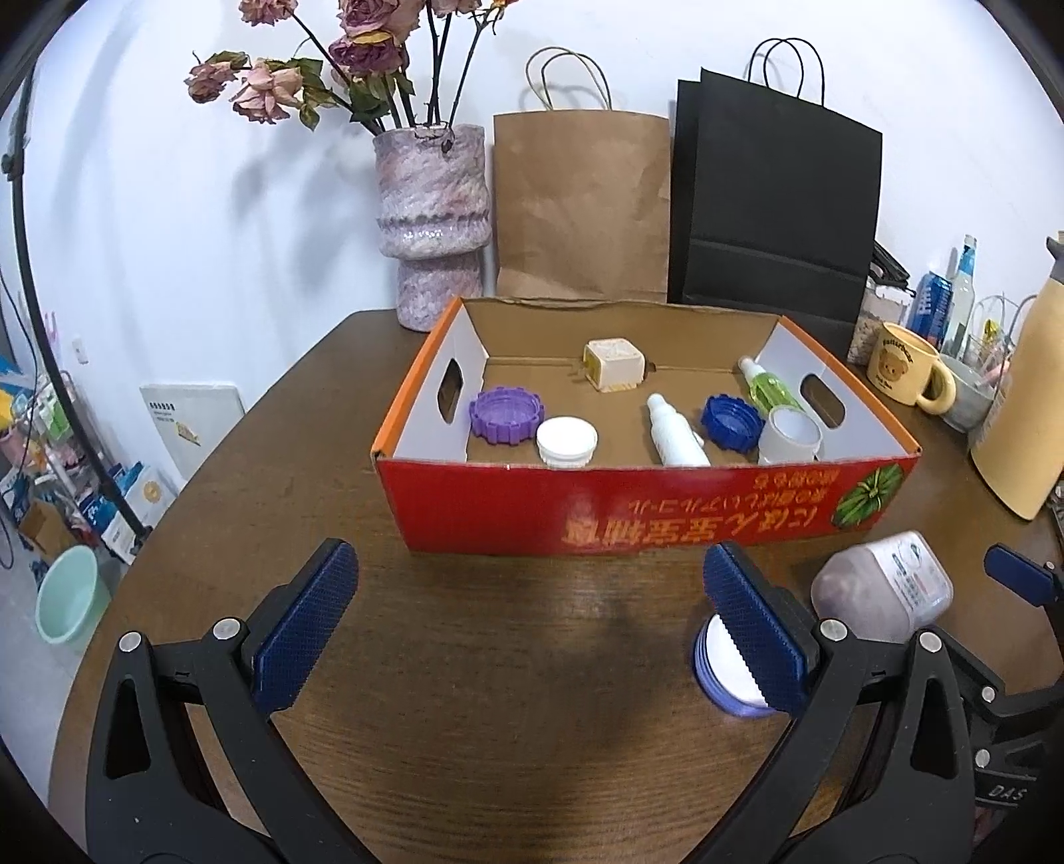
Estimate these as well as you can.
Operator: The brown paper bag seen at (x=582, y=181) doesn't move. Which direction in the frame, up or down, does the purple cap seen at (x=507, y=415) have to travel to reach it?
Robot: up
Operator: Is the purple cap seen at (x=507, y=415) narrower than 10 cm or not? Answer yes or no.
Robot: yes
Operator: To get the brown paper bag seen at (x=582, y=181) to the orange-rimmed cardboard box seen at (x=459, y=493), which way does it have to go in the frame: down or up?
Robot: down
Operator: To reach where the purple cap seen at (x=507, y=415) sits, must the orange-rimmed cardboard box seen at (x=459, y=493) move closer to the camera or farther from the camera?
Robot: farther
Operator: Okay, so there's the brown paper bag seen at (x=582, y=181). Is the orange-rimmed cardboard box seen at (x=459, y=493) closer to the camera than that, or farther?
Robot: closer
